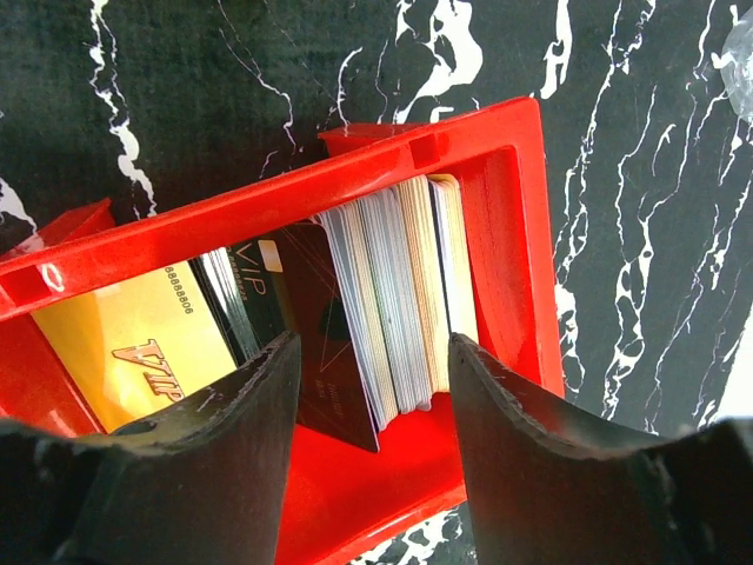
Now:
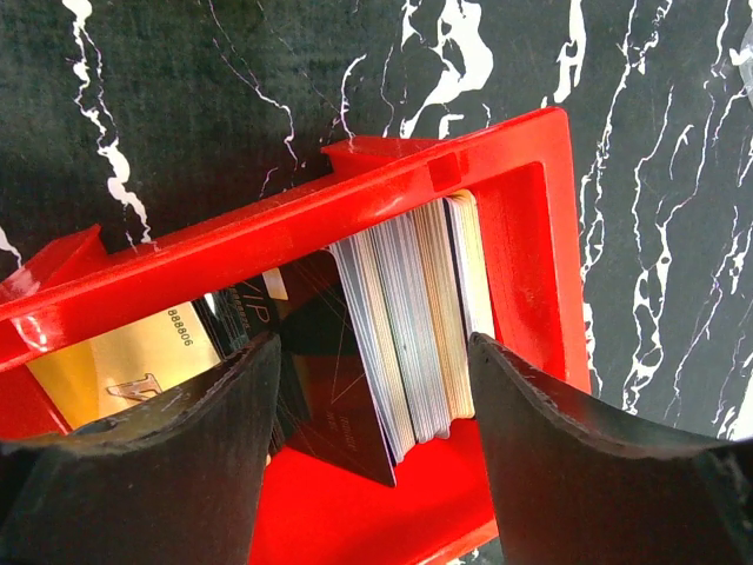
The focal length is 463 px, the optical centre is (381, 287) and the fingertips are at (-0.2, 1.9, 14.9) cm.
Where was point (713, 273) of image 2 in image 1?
[694, 269]
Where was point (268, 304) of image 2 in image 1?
[265, 277]
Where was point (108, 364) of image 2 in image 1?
[114, 326]
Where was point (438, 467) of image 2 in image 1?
[419, 435]
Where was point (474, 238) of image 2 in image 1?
[457, 221]
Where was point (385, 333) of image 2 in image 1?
[371, 306]
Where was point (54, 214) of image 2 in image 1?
[68, 188]
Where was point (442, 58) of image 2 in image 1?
[434, 53]
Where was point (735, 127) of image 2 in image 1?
[717, 128]
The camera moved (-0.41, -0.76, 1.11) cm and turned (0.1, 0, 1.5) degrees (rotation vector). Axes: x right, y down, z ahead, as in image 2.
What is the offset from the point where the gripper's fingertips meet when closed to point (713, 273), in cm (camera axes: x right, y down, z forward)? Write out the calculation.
In image 1: (694, 269)
Lens distortion: small
With the camera's turn undone = (694, 269) rotated by (-0.1, 0, -1.5) degrees = (693, 262)
Disparity in x = 693 - 713 = -20 px
Pixels from centre = 693 - 381 = 312 px
Depth = (focal length × move right - pixels from centre × move ahead) / disparity = (463 × (-0.41) - 312 × 1.11) / (-20) = (-189.83 - 346.32) / (-20) = -536.15 / (-20) = 26.8 cm
Right of the camera ≈ 19.5 cm
Down from the camera ≈ -0.8 cm
Offset = (right, down, depth) - fingertips = (19.5, -0.8, 26.8) - (-0.2, 1.9, 14.9) = (19.7, -2.7, 11.9) cm
Would the fingertips close on that exact spot? no
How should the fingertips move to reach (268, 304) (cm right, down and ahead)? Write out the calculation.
In image 1: (265, 277)
Lens distortion: small
With the camera's turn undone = (265, 277) rotated by (-0.1, 0, -1.5) degrees = (265, 281)
Disparity in y = 281 - 304 = -23 px
Pixels from centre = 281 - 287 = -6 px
Depth = (focal length × move down - pixels from centre × move ahead) / disparity = (463 × (-0.76) - (-6) × 1.11) / (-23) = (-351.88 - (-6.66)) / (-23) = -345.22 / (-23) = 15.0 cm
Right of the camera = (x - centre x) × depth / focal length = (268 - 381) × 15.0 / 463 = -3.7 cm
Down from the camera = (y - centre y) × depth / focal length = (304 - 287) × 15.0 / 463 = 0.6 cm
Offset = (right, down, depth) - fingertips = (-3.7, 0.6, 15.0) - (-0.2, 1.9, 14.9) = (-3.5, -1.3, 0.1) cm
Would the fingertips close on that exact spot? maybe
